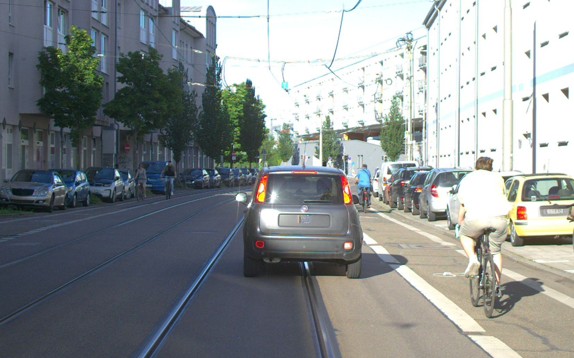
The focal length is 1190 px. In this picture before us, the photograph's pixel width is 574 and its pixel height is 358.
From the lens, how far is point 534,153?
3971 cm

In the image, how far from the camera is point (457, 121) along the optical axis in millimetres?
63349

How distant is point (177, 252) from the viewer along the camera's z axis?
2088cm

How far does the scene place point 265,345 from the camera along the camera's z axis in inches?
405

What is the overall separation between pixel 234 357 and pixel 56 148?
165ft

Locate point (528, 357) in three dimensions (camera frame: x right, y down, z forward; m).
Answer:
(2.01, 1.48, 9.92)

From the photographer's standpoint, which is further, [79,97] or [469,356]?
[79,97]

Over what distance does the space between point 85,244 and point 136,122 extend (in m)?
44.0

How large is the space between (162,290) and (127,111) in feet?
174

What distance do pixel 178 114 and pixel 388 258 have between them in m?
47.7

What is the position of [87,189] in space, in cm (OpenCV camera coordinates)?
(-774, 41, 4646)

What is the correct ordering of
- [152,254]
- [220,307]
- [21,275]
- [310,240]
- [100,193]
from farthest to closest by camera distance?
1. [100,193]
2. [152,254]
3. [21,275]
4. [310,240]
5. [220,307]

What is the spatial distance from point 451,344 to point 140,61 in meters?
58.5

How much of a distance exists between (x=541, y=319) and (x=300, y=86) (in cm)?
4874

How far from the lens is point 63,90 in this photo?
51.4m

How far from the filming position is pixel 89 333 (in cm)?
1075

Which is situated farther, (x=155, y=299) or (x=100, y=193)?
(x=100, y=193)

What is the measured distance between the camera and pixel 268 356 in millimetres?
9633

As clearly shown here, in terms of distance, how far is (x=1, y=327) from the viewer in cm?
1133

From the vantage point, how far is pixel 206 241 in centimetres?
2397

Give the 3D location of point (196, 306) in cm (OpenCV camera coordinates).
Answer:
(-100, 140, 1320)

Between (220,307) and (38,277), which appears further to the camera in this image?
(38,277)

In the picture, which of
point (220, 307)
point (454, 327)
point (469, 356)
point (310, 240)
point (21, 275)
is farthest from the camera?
point (21, 275)
